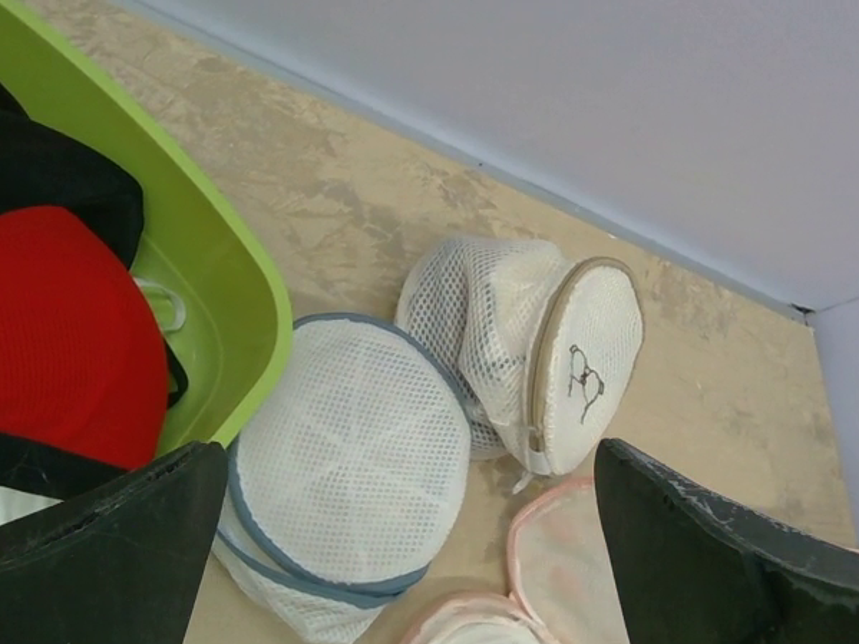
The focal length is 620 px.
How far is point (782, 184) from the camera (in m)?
0.619
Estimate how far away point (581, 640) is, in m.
0.473
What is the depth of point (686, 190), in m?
0.633
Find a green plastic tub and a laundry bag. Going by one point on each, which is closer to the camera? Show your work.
Green plastic tub: pixel (204, 258), depth ≈ 34.7 cm
Laundry bag: pixel (525, 316), depth ≈ 39.0 cm
Depths: 34.7 < 39.0
Closer: green plastic tub
